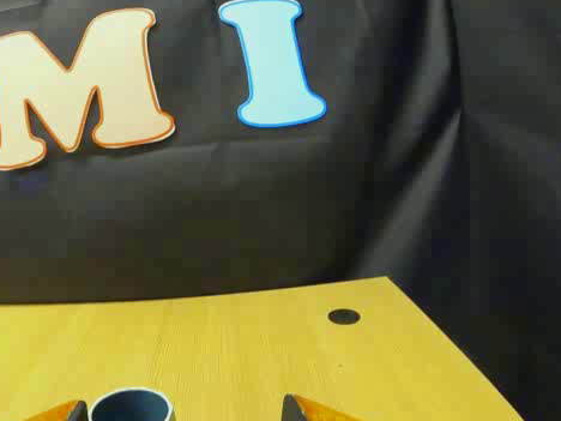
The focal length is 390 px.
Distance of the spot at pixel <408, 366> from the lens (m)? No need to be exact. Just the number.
0.45

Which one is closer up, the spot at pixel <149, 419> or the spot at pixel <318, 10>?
spot at pixel <149, 419>

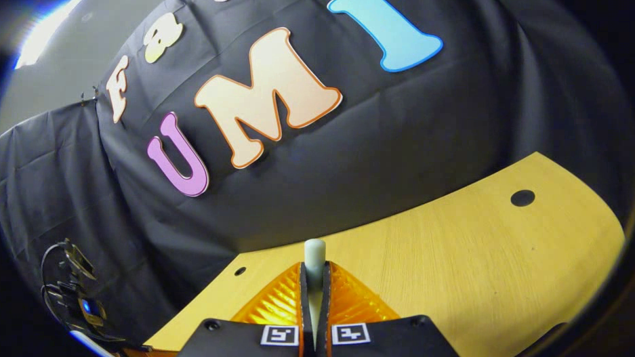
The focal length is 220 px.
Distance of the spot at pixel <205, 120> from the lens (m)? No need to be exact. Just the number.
0.57

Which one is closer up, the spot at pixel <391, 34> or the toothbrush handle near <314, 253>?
toothbrush handle near <314, 253>

